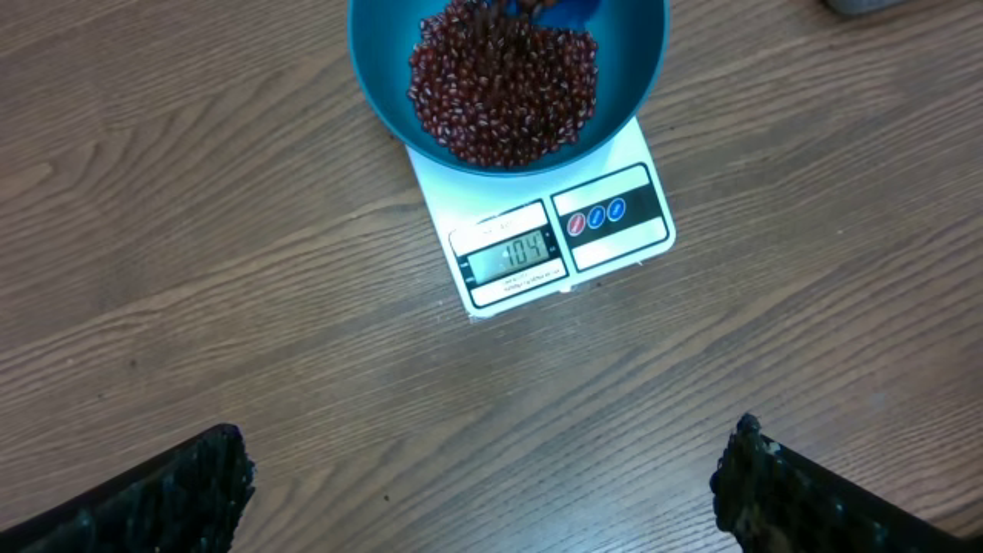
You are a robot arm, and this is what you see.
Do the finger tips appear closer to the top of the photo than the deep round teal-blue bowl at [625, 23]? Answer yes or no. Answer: No.
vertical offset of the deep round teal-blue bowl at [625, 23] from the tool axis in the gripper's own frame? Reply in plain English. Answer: 3.1 inches up in the wrist view.
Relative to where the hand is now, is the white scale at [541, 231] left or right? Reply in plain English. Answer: Pretty sure it's right.
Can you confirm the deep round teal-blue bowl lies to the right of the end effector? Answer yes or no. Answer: yes
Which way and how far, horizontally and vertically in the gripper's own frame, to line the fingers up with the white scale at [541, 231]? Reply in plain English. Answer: Move the gripper 1.3 inches right and 1.9 inches down.
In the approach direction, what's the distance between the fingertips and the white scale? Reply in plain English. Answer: 9.7 inches along the approach axis.
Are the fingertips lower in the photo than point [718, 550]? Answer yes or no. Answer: No.
